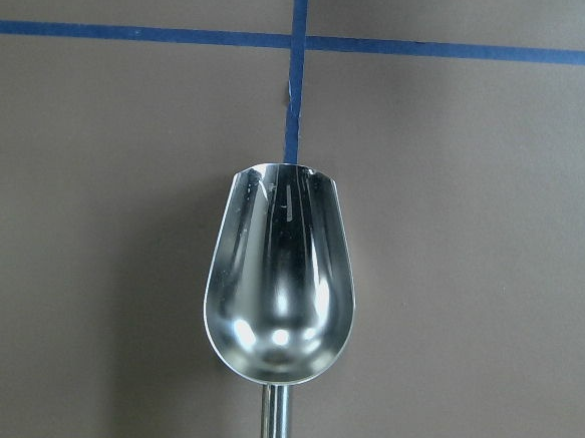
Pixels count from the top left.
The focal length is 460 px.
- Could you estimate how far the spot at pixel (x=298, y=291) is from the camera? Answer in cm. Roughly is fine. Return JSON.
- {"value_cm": 31}
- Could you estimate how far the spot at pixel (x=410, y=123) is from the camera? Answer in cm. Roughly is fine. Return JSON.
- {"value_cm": 34}
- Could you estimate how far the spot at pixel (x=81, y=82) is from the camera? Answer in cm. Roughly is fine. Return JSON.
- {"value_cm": 34}
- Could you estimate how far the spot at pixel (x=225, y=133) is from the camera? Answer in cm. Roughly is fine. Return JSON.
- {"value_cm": 34}
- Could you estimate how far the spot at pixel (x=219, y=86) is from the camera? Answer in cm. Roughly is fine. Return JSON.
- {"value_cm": 34}
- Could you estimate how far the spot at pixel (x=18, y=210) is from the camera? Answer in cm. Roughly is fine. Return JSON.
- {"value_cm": 34}
